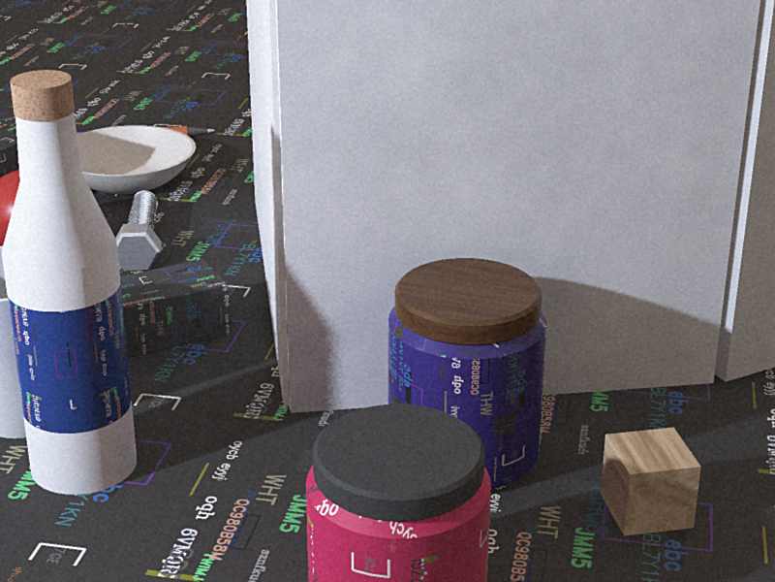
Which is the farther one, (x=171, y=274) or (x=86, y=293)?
(x=171, y=274)

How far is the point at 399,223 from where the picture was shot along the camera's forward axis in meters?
0.81

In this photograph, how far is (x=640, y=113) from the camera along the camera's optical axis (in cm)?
80.5

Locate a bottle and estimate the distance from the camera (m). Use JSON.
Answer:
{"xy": [65, 303], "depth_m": 0.731}

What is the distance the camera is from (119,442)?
0.79 meters

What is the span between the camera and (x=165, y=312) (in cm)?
92.0

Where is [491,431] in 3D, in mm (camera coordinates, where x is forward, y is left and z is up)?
(764, -57, -76)

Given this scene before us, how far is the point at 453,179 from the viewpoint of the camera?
80.7 cm

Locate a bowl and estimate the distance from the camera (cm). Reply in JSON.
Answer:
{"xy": [133, 157], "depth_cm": 122.2}

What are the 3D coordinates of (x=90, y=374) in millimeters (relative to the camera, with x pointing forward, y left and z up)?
(754, 159, -45)

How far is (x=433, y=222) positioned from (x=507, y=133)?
0.221 ft

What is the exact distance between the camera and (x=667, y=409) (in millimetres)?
866

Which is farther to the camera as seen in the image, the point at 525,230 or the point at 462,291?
the point at 525,230

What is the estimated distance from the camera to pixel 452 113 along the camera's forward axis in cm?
78.9

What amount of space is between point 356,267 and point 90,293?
163 millimetres

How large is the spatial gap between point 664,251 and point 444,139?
0.516 feet

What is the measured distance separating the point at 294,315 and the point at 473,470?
225mm

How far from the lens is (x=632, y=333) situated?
2.855ft

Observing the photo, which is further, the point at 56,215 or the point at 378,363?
the point at 378,363
